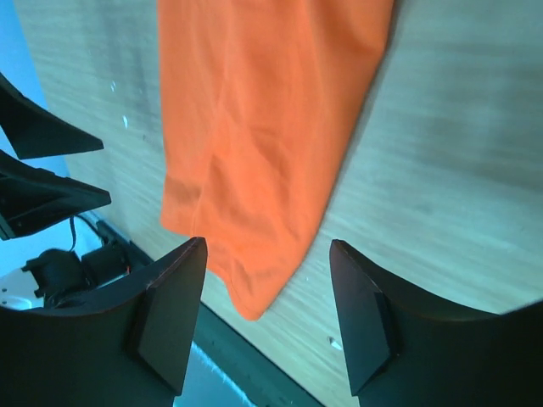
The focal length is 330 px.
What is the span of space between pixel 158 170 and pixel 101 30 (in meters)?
0.167

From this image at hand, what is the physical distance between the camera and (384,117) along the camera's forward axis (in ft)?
0.588

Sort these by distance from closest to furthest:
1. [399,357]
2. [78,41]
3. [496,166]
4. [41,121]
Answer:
[399,357], [496,166], [41,121], [78,41]

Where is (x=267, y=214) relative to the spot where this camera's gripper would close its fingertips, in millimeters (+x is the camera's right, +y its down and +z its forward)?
(-1, -9, 119)

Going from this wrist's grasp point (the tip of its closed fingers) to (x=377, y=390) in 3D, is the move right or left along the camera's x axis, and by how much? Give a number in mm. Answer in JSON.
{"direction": "right", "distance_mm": 30}

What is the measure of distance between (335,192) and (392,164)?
4.6 centimetres

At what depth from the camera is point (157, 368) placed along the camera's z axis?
0.088 meters

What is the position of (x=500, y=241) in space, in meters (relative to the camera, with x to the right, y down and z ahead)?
(0.111, 0.019, 0.161)

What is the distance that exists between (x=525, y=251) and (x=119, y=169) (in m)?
0.482

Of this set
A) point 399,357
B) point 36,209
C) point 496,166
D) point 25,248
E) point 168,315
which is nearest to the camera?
point 399,357

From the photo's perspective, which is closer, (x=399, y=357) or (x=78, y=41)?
(x=399, y=357)

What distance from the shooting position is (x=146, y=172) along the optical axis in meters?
0.421

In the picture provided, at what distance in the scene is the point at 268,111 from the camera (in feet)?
0.727

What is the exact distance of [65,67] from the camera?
1.602 feet

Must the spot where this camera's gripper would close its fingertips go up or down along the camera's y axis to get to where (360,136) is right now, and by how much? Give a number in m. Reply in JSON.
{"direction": "up", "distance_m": 0.057}

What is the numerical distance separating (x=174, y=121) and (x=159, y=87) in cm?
3.2

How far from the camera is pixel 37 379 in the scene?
1.92 inches

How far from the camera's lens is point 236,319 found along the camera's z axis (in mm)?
395

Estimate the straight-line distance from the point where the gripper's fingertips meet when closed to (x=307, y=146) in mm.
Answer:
89

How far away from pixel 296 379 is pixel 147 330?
1.026 ft

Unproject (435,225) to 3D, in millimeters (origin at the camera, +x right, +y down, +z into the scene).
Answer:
(89, 13, 181)

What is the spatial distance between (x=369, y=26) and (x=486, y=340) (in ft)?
0.497

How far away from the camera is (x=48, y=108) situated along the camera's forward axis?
2.077 ft

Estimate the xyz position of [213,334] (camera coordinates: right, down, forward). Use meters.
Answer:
(-0.081, 0.179, 0.451)

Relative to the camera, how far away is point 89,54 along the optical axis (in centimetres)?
41.5

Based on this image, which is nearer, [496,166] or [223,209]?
[496,166]

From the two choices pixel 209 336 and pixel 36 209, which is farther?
pixel 209 336
